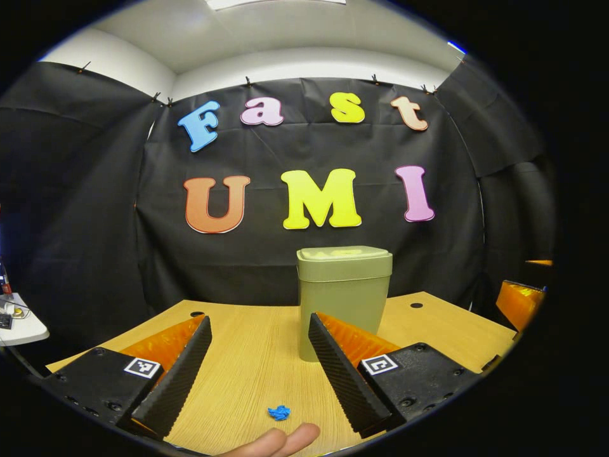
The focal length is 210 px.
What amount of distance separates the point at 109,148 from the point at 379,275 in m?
1.08

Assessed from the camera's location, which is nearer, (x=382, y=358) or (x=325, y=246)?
(x=382, y=358)

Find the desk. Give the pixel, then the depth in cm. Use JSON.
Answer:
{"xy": [252, 374], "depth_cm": 30.5}

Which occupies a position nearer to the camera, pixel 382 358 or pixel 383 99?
pixel 382 358

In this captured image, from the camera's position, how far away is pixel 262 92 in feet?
2.87

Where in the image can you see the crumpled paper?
(278, 412)

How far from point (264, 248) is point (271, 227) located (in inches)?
4.01

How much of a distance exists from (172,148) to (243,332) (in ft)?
3.18

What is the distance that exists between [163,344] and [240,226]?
75.7cm

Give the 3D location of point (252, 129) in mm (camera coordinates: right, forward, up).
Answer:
(-230, 859, 555)

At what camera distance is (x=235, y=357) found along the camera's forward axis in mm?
356

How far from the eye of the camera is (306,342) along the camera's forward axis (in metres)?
0.36

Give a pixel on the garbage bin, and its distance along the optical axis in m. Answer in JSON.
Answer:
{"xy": [343, 299], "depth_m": 0.349}

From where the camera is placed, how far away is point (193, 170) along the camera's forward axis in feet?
2.62

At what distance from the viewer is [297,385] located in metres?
0.28

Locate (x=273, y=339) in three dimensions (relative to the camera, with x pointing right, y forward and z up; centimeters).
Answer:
(-6.8, 45.8, -33.2)

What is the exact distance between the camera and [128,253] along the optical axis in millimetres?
612

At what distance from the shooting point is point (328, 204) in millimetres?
847

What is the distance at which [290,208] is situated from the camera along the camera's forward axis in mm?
844

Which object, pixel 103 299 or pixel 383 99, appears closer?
pixel 103 299
